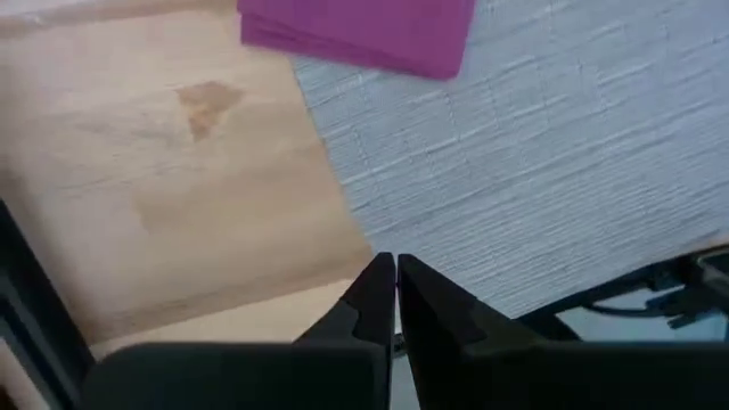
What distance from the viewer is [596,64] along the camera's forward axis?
21.6 centimetres

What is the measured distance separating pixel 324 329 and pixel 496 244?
0.21m

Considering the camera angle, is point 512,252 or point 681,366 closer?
point 681,366

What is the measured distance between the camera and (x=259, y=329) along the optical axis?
0.24 m

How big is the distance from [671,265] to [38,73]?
41.1cm

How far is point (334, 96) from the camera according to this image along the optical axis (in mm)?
200

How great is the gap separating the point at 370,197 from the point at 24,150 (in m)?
0.18

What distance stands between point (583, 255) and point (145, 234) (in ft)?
0.94

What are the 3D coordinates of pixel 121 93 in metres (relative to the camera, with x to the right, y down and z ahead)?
(-0.124, -0.058, 0.183)

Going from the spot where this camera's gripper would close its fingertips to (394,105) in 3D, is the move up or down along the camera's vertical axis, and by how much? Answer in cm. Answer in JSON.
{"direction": "up", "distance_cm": 7.7}

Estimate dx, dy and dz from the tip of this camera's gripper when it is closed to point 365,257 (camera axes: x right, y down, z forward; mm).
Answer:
(-12, 12, 125)

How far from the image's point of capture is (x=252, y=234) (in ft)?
0.71

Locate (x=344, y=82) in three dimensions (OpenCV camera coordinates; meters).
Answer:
(-0.012, -0.068, 0.198)

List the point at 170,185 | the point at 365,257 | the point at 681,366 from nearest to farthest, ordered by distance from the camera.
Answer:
the point at 681,366 → the point at 170,185 → the point at 365,257

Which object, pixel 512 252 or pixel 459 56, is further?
pixel 512 252

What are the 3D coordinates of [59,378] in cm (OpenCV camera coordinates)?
(-18.0, 10.0, 21.4)

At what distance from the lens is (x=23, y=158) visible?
0.611ft

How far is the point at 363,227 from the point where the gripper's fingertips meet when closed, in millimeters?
119

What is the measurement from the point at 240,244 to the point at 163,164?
6.1 centimetres

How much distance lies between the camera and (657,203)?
25.7 centimetres

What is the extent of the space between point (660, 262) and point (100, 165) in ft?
1.23

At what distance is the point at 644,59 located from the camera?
220 millimetres

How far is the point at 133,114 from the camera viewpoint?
187mm

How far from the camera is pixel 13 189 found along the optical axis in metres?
0.19

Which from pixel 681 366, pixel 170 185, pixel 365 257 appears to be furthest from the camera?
pixel 365 257

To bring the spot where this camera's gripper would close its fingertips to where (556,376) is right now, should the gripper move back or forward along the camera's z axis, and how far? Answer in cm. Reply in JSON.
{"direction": "back", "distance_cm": 7.3}

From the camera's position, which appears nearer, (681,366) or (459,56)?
(681,366)
